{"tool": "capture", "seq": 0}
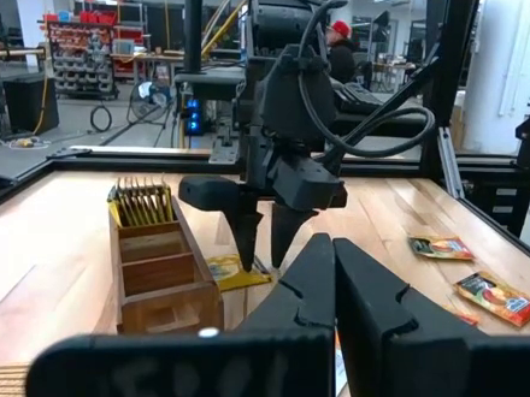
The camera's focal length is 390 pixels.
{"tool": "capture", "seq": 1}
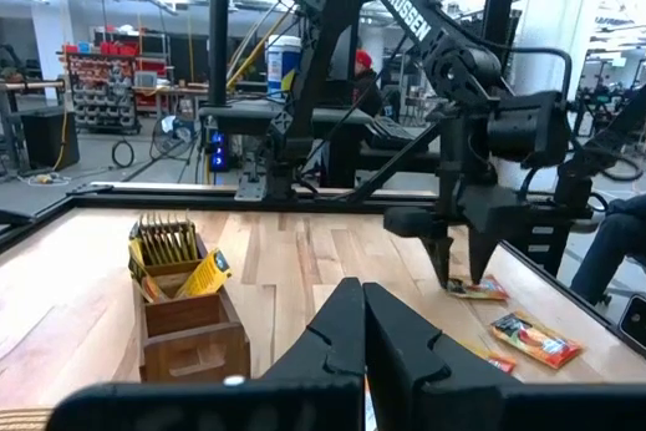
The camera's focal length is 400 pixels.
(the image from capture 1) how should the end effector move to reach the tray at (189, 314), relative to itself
left by 5.6 in, down by 5.9 in, forward by 9.0 in

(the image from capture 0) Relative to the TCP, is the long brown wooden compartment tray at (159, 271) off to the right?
no

